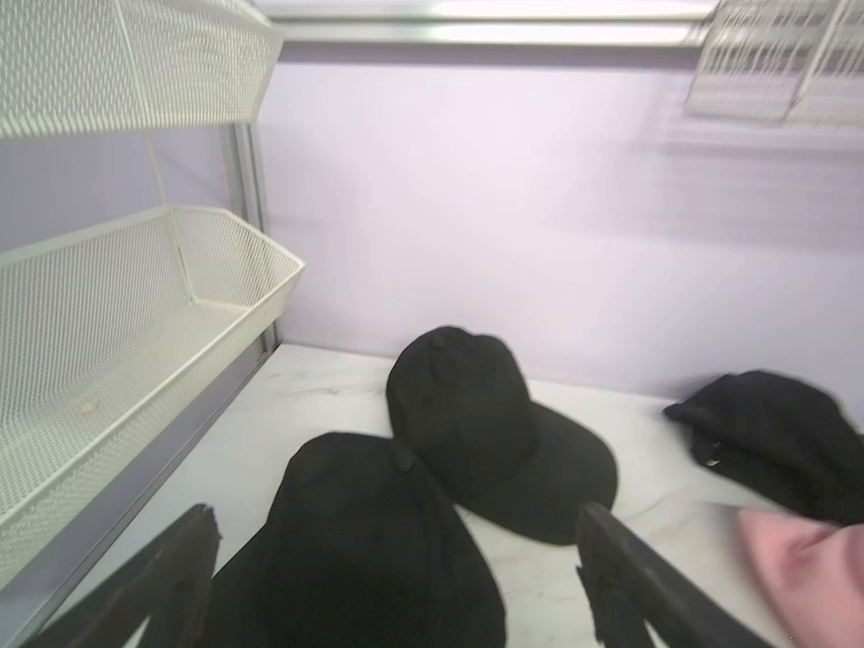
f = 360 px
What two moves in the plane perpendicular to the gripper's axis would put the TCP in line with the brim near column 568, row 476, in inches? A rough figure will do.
right: 6 inches, down: 8 inches
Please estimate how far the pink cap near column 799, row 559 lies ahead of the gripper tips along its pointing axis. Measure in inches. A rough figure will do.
4 inches
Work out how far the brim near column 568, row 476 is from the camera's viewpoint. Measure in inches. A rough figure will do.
14 inches
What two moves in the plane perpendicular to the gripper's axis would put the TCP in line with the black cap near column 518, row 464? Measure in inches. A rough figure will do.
right: 4 inches, down: 7 inches
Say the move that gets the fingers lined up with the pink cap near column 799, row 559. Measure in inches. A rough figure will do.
right: 12 inches, down: 8 inches
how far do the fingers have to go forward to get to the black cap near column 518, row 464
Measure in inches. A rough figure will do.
7 inches
